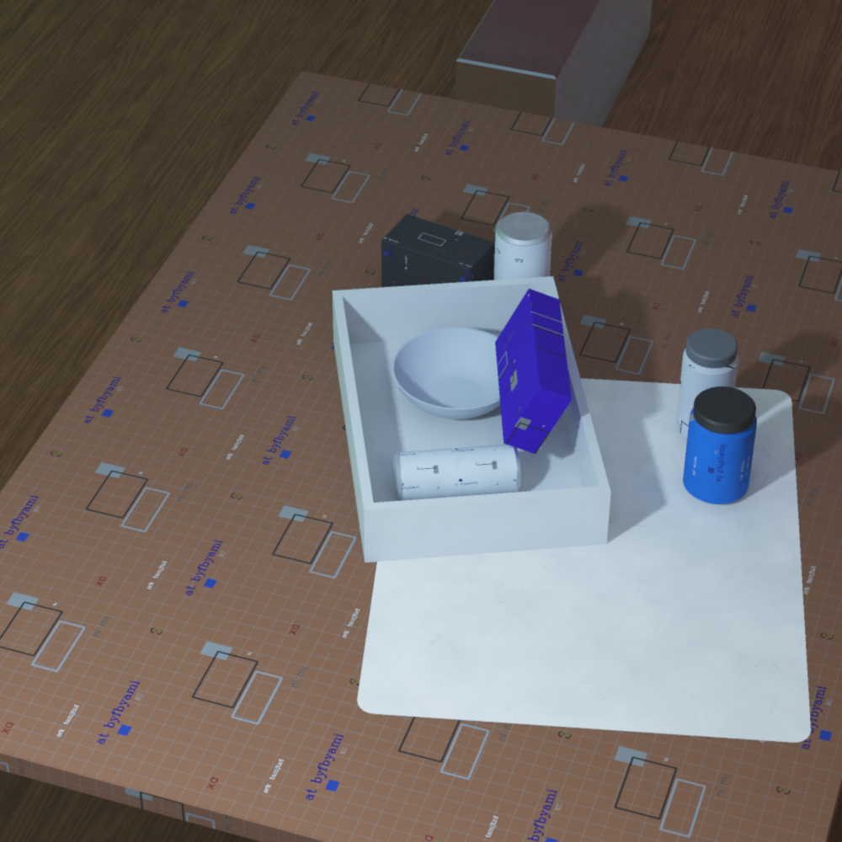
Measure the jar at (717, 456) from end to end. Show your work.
Real size ≈ 12.9 cm
Endpoints: (712, 503), (727, 386)
Size in pixels = √((727 − 712)² + (503 − 386)²) = 118 px
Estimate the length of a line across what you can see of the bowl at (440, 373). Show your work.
Real size ≈ 12.6 cm
Endpoints: (392, 375), (497, 372)
Size in pixels = √((497 − 392)² + (375 − 372)²) = 105 px
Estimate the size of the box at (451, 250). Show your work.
Real size ≈ 13.5 cm
Endpoints: (381, 250), (493, 250)
Size in pixels = 493 − 381 = 112 px
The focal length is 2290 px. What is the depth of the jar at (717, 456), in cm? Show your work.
Depth = focal length × real size / size in pixels = 2290 × 12.9 / 118 = 250.3 cm
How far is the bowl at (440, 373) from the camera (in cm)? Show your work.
Depth = focal length × real size / size in pixels = 2290 × 12.6 / 105 = 274.8 cm
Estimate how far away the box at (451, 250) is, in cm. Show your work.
Depth = focal length × real size / size in pixels = 2290 × 13.5 / 112 = 276.0 cm
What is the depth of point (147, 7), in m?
4.578
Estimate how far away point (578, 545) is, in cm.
244.8
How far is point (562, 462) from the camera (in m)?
2.547
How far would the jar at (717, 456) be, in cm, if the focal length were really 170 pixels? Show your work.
Depth = focal length × real size / size in pixels = 170 × 12.9 / 118 = 18.6 cm
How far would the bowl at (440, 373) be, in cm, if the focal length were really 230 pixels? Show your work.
Depth = focal length × real size / size in pixels = 230 × 12.6 / 105 = 27.6 cm
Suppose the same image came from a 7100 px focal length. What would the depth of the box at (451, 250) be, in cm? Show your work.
Depth = focal length × real size / size in pixels = 7100 × 13.5 / 112 = 855.8 cm
